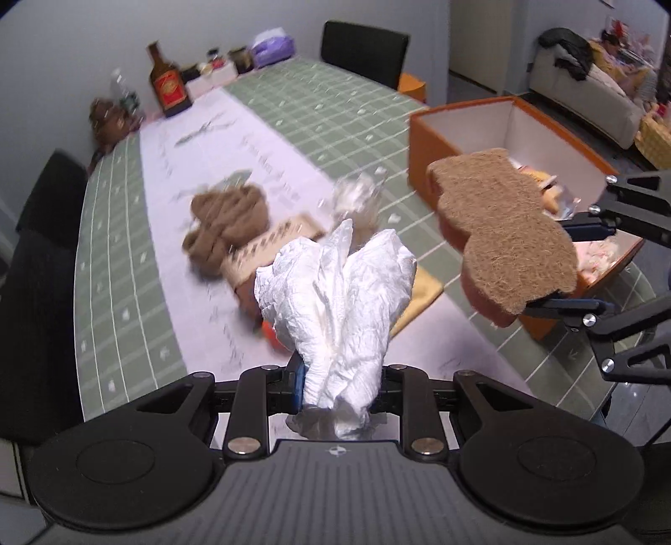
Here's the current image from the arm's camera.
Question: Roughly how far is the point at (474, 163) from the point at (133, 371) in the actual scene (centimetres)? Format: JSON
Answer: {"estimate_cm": 42.9}

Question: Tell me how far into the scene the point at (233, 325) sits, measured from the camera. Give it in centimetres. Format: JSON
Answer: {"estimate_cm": 34.9}

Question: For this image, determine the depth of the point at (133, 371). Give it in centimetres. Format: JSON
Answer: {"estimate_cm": 32.7}

